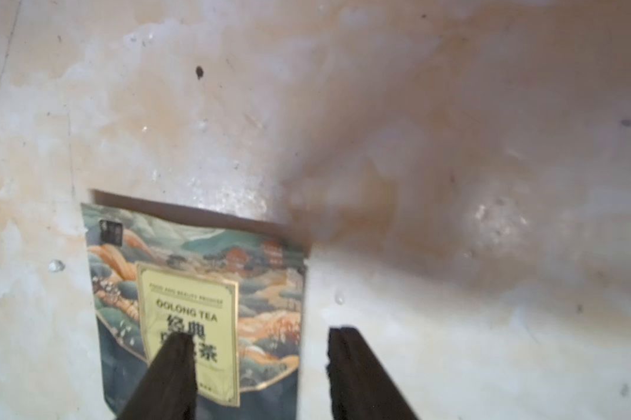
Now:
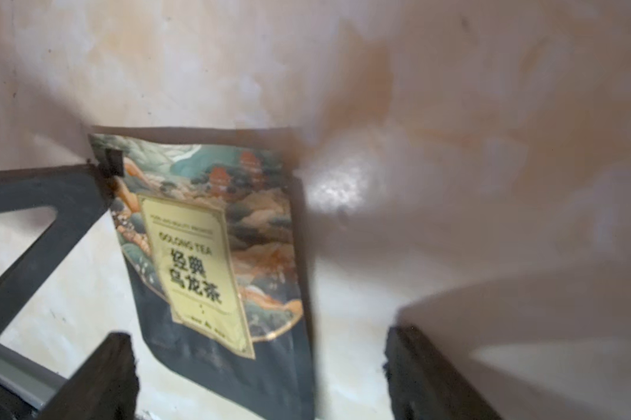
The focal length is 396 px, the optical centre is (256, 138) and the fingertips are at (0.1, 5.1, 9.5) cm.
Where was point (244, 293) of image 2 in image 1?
[243, 352]
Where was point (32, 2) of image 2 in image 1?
[36, 65]
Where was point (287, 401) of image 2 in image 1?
out of view
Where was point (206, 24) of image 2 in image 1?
[244, 133]
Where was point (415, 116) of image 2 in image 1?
[409, 232]
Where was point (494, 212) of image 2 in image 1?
[453, 300]
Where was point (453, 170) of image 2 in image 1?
[430, 271]
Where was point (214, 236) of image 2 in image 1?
[224, 305]
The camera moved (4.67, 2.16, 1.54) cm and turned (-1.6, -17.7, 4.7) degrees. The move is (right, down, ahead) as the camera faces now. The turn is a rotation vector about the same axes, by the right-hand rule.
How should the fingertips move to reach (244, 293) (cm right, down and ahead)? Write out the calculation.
In image 1: (243, 352)
Lens distortion: small
Without the rotation = (243, 352) rotated by (1.6, 17.7, -4.7) degrees = (385, 342)
Shift in x = 385 - 244 = 141 px
Pixels from centre = 385 - 256 = 129 px
Depth = (focal length * move right - pixels from centre * move ahead) / shift = (396 * 4.67 - 129 * 1.54) / 141 = (1849.32 - 198.66) / 141 = 1650.66 / 141 = 11.7 cm
Right of the camera ≈ -0.3 cm
Down from the camera ≈ 4.3 cm
From the fingertips = (right, down, depth) - fingertips = (-0.3, 4.3, 11.7) - (0.1, 5.1, 9.5) = (-0.4, -0.8, 2.2) cm
Between the fingers? no
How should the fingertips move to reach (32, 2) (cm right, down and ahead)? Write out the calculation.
In image 1: (36, 65)
Lens distortion: small
Without the rotation = (36, 65) rotated by (1.6, 17.7, -4.7) degrees = (171, 74)
Shift in x = 171 - 32 = 139 px
Pixels from centre = 171 - 256 = -85 px
Depth = (focal length * move right - pixels from centre * move ahead) / shift = (396 * 4.67 - (-85) * 1.54) / 139 = (1849.32 - (-130.9)) / 139 = 1980.22 / 139 = 14.2 cm
Right of the camera ≈ -8.1 cm
Down from the camera ≈ -4.6 cm
From the fingertips = (right, down, depth) - fingertips = (-8.1, -4.6, 14.2) - (0.1, 5.1, 9.5) = (-8.2, -9.7, 4.7) cm
Between the fingers? no
